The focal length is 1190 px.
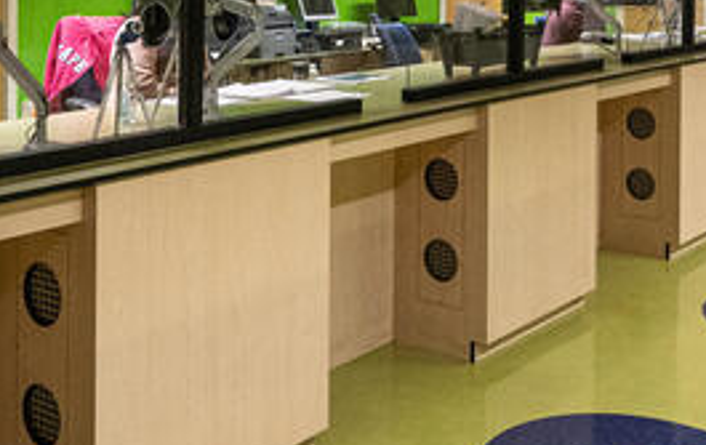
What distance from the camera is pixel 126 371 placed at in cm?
327

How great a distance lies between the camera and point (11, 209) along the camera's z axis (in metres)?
2.98

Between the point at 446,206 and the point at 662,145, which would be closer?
the point at 446,206

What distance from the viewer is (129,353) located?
3276 millimetres

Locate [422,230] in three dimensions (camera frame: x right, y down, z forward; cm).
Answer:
(29, 3, 516)

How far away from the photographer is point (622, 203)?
7045 mm

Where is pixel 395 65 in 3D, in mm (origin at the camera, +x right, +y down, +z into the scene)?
(187, -695, 5262)

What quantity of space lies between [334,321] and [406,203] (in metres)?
0.61

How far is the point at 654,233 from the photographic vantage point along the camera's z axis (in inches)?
273

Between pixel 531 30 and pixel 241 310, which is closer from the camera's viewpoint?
pixel 241 310

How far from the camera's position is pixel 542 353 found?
17.4 ft

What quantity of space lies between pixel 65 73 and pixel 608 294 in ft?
11.7

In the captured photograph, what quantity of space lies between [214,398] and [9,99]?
1.08 m

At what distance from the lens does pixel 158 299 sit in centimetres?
335

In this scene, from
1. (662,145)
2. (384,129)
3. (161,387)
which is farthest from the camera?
(662,145)

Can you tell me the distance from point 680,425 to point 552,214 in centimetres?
126

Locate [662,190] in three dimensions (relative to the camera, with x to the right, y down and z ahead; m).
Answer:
(1.72, -0.19, 6.87)

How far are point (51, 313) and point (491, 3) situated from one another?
2897 millimetres

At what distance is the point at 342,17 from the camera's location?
193 inches

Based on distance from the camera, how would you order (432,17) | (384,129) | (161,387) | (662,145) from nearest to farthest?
(161,387), (384,129), (432,17), (662,145)

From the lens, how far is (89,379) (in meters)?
3.18

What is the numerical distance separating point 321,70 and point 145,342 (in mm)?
1935

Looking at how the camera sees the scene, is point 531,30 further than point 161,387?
Yes
